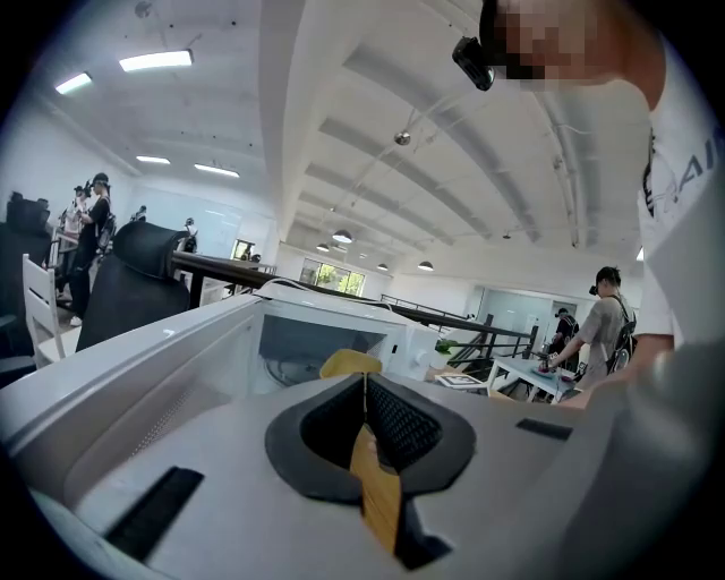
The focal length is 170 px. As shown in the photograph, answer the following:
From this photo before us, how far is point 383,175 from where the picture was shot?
11.449 feet

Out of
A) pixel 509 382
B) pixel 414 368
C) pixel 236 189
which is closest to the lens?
pixel 414 368

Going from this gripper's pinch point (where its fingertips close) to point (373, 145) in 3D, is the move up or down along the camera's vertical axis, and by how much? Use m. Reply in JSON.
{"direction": "up", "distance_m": 2.861}

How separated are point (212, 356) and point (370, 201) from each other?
5014 millimetres

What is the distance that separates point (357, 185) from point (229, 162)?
342.2 centimetres

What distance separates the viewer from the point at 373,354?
1.488 ft

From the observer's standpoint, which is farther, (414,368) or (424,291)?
(424,291)

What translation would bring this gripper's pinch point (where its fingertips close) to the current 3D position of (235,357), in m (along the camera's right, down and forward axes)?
(-0.196, 0.045, 0.096)

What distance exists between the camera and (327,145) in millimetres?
2897

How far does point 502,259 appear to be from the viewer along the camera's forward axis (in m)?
4.28

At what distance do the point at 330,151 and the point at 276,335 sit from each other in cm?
410.0

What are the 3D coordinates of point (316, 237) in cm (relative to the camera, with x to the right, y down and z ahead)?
(-175.1, -193.4, 602.1)

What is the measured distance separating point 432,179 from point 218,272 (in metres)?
4.13

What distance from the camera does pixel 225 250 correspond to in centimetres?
379.3

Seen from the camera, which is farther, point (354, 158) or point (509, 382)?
point (354, 158)

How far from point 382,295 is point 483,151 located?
5.20 metres

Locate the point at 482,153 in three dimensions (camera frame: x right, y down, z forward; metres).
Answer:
(1.933, -2.246, 2.035)

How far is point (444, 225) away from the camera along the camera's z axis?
16.308 feet

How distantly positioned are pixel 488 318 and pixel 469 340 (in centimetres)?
91.8

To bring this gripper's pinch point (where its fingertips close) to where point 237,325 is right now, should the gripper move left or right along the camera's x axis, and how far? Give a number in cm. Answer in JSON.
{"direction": "left", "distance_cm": 16.9}

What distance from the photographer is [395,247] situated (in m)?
6.37

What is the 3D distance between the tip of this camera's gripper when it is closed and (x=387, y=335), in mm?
309

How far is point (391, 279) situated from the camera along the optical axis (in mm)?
6484

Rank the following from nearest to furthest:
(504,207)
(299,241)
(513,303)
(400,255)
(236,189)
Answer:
(504,207)
(236,189)
(513,303)
(299,241)
(400,255)

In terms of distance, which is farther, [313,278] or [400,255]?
[400,255]

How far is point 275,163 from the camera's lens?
154.0cm

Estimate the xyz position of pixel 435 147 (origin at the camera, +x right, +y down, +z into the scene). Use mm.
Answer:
(1244, -2487, 2358)
